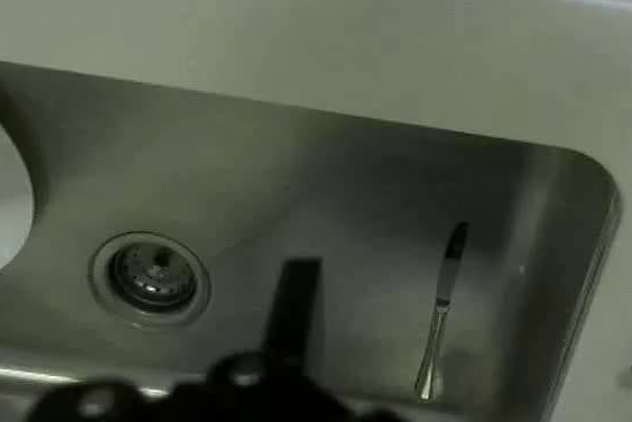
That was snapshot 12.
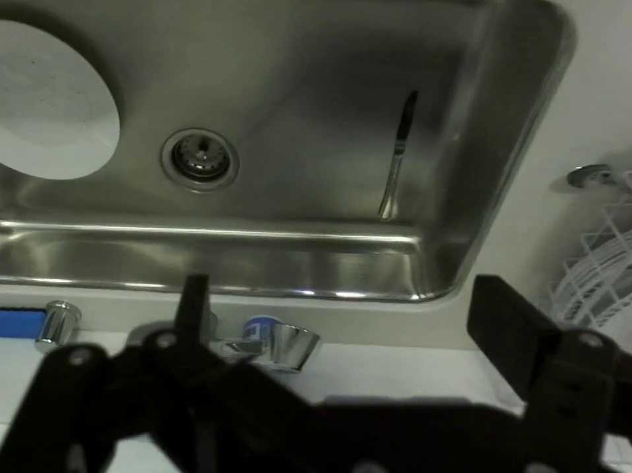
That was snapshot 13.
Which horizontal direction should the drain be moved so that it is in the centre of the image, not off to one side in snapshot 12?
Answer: right
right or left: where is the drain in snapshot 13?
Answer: left
